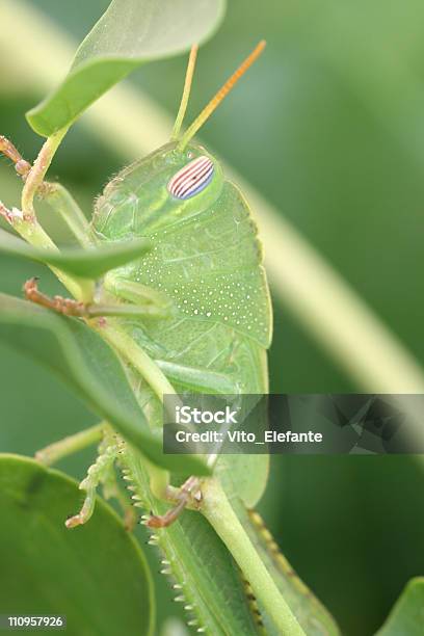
the surface at x=33, y=328 or the surface at x=282, y=428 farther away	The surface at x=282, y=428.
the green grasshopper at x=187, y=279 camera distance	3.8 inches.
the surface at x=70, y=525 distance to camera	3.3 inches.
depth of the surface at x=51, y=515	3.4 inches.
the green grasshopper at x=187, y=279 / the surface at x=70, y=525 distance	0.8 inches.
